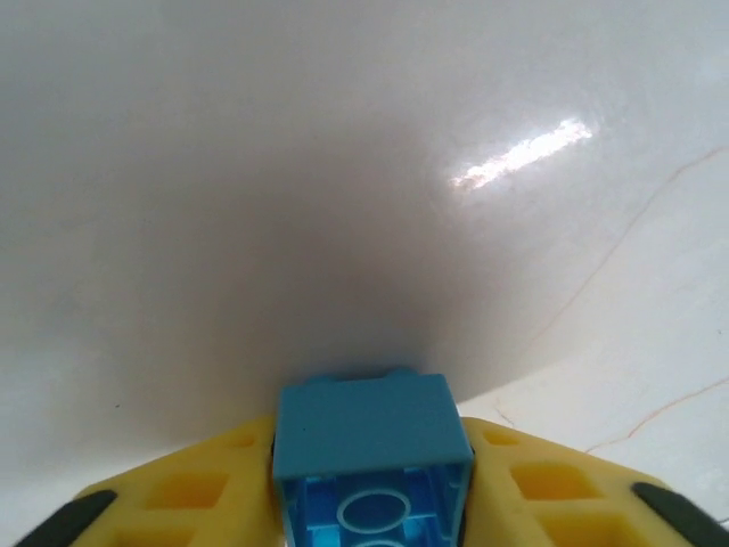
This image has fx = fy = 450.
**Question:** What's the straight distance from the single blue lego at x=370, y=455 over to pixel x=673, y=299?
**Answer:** 0.073 m

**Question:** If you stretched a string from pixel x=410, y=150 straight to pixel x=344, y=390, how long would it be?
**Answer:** 0.044 m

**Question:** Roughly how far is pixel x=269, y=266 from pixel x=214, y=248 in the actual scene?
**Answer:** 0.009 m

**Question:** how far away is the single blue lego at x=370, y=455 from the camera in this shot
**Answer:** 0.071 m

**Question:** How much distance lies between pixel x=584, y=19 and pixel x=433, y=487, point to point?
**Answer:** 0.077 m

